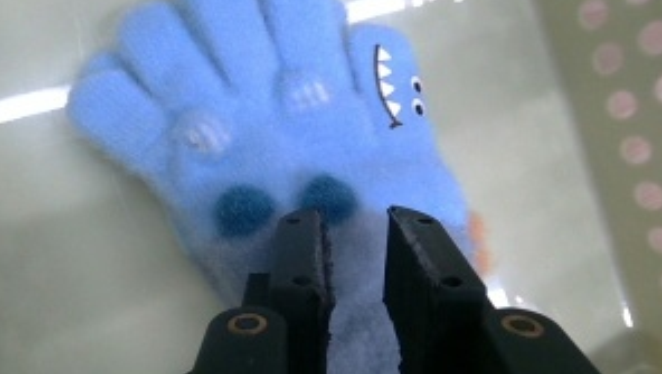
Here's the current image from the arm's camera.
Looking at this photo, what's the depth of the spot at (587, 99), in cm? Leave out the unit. 16.7
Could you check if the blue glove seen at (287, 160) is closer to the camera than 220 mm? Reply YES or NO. YES
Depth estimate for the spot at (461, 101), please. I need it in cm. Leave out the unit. 16.6
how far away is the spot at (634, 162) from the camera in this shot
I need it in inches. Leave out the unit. 6.2
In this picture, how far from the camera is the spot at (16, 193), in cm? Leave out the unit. 12.4
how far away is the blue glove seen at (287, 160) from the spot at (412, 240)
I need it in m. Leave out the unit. 0.047
